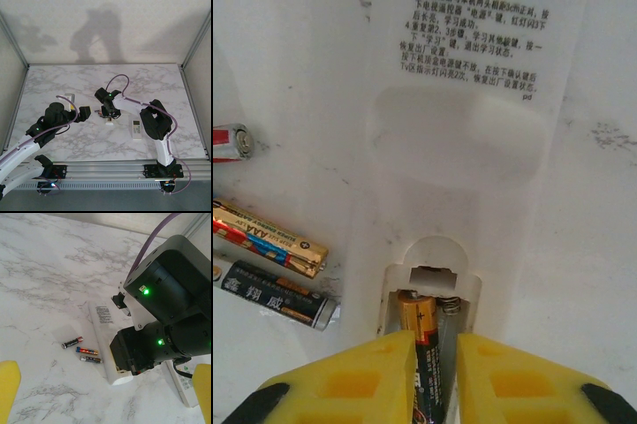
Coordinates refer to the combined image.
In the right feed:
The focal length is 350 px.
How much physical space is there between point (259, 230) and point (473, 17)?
0.079 metres

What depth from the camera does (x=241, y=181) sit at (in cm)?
10.5

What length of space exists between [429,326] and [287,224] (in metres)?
0.053

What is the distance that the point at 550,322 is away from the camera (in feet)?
0.374

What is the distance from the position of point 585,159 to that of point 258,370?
0.128m

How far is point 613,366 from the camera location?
0.118 m

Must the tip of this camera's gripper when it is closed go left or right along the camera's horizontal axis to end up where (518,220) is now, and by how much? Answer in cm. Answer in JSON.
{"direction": "right", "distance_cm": 2.0}

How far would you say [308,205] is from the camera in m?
0.106

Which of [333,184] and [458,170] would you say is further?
[333,184]

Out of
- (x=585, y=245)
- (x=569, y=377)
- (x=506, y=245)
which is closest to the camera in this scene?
(x=569, y=377)

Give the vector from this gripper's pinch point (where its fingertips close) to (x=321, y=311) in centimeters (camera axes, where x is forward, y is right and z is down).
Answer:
(1.5, -3.5, -0.6)

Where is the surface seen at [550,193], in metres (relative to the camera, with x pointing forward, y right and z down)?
(0.103, 0.038, -0.005)

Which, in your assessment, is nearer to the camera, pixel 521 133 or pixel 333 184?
pixel 521 133

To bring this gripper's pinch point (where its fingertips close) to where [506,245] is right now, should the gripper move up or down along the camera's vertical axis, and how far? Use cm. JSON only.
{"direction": "up", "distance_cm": 2.8}

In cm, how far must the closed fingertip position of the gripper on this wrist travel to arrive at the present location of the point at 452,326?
0.7

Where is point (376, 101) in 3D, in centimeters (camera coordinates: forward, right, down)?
(8.1, -1.1, -2.5)

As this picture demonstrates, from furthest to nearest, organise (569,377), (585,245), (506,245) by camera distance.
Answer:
(585,245) > (506,245) > (569,377)

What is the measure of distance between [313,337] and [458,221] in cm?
6.8

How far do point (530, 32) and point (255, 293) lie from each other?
102 millimetres

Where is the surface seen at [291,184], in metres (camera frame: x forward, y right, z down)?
(0.104, -0.040, -0.008)

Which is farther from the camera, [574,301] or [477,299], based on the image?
[574,301]

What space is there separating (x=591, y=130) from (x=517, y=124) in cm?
3.3

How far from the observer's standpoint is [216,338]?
0.387ft

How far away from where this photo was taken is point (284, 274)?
110mm

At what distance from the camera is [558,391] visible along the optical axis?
6.0cm

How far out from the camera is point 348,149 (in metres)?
0.102

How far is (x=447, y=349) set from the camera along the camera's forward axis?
9.7cm
